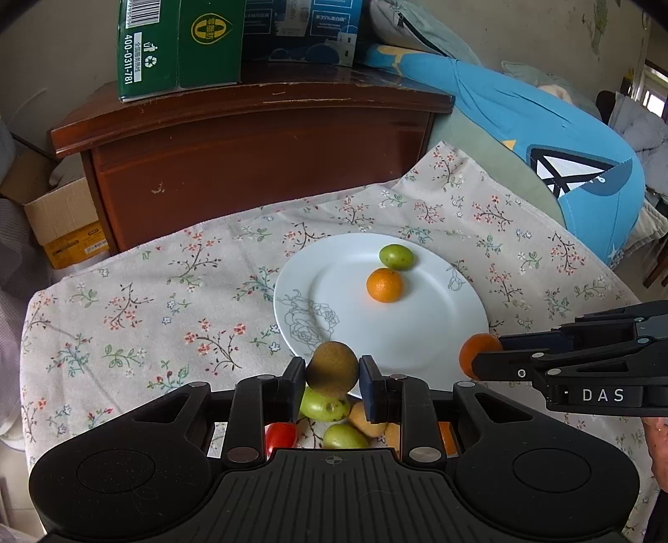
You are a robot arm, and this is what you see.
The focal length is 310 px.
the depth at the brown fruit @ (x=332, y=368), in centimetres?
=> Approximately 14.6cm.
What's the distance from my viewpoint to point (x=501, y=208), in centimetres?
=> Approximately 36.3cm.
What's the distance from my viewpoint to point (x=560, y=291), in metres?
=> Approximately 0.322m.
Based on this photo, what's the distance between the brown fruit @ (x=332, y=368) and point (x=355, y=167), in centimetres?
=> Approximately 32.6cm.
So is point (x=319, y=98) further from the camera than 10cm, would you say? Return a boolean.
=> True
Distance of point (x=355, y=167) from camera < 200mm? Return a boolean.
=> False
